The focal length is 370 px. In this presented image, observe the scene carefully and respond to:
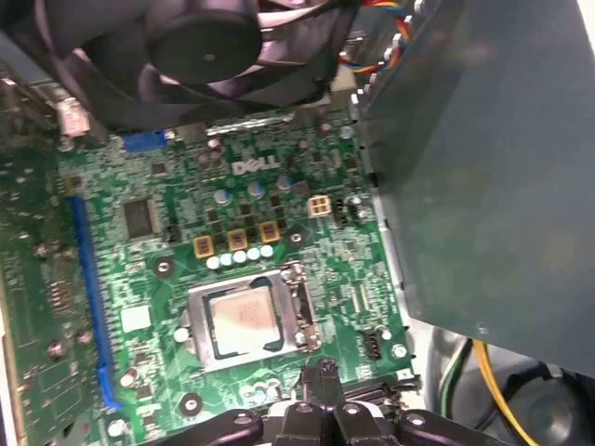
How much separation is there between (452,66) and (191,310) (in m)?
0.170

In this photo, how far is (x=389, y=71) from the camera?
7.10 inches

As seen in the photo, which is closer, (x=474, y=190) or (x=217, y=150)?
(x=474, y=190)

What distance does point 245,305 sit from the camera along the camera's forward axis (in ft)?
0.659

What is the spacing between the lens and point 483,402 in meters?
0.225

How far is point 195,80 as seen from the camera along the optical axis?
129mm

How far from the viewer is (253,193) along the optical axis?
20.5 centimetres

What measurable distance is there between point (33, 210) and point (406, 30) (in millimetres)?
175

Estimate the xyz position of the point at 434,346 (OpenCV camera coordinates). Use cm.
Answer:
(8.4, 7.3, 22.5)

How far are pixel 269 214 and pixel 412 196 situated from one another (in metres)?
0.080

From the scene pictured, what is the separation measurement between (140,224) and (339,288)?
118 millimetres

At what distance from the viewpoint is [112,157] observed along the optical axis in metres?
0.207

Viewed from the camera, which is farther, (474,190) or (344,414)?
(474,190)

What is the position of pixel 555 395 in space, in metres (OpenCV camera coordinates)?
(0.164, 0.107, 0.231)

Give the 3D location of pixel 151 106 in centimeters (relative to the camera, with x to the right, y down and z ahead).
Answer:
(-6.0, -5.0, 15.0)

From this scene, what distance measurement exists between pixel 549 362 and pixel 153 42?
0.158m

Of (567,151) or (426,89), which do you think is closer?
(567,151)

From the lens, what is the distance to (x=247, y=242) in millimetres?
207

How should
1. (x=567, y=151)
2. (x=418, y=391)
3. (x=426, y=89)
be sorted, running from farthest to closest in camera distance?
1. (x=418, y=391)
2. (x=426, y=89)
3. (x=567, y=151)

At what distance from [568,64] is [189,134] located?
0.571 feet

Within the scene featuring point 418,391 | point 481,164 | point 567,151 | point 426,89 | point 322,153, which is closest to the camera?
point 567,151

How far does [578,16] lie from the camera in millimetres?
85

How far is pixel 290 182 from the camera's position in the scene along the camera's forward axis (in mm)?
209
